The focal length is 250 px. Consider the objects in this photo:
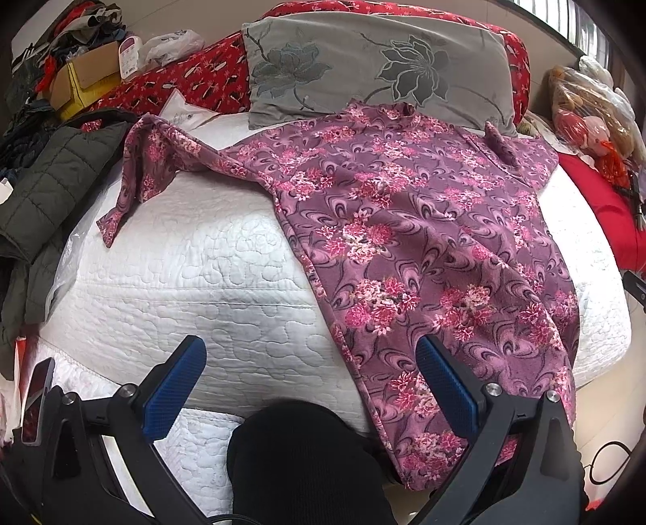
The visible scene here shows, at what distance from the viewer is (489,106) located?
0.362m

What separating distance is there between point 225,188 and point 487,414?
1.071ft

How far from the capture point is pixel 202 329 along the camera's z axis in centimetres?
20.5

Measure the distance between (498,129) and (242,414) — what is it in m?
0.707

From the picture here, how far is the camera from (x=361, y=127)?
1.142 ft

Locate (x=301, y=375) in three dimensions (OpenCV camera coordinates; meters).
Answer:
(-0.009, 0.090, 0.186)

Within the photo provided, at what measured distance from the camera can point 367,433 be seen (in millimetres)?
157

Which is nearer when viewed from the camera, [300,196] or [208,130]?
[300,196]

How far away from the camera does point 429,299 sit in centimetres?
18.6

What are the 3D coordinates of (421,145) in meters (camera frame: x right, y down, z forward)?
(0.162, -0.175, 0.315)

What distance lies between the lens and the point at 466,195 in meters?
0.242

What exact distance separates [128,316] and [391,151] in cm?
38.7

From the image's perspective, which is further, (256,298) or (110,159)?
(110,159)

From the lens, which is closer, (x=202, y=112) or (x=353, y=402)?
(x=353, y=402)

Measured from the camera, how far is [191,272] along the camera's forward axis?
22.4 cm

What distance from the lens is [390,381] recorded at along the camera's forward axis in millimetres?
161
